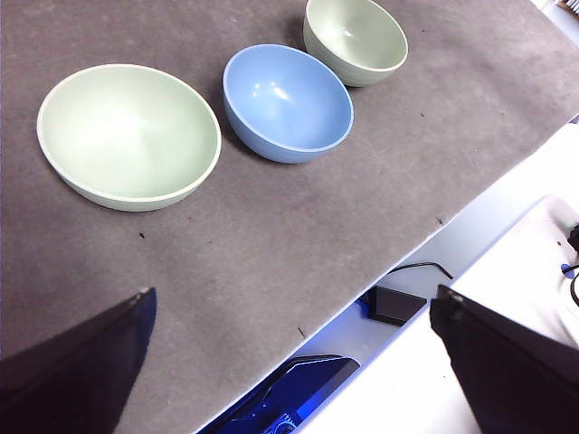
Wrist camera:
> delta depth the spot at (453,107) vs the blue ridged bowl @ (288,101)?
approx. 4.7 inches
> Camera distance of the pale green bowl @ (129,136)?
approx. 15.0 inches
> I want the one farther from the camera, the spot at (393,361) or the spot at (210,248).
the spot at (210,248)
> Now find how far the pale green bowl @ (129,136) is from the spot at (393,361).
approx. 14.1 inches
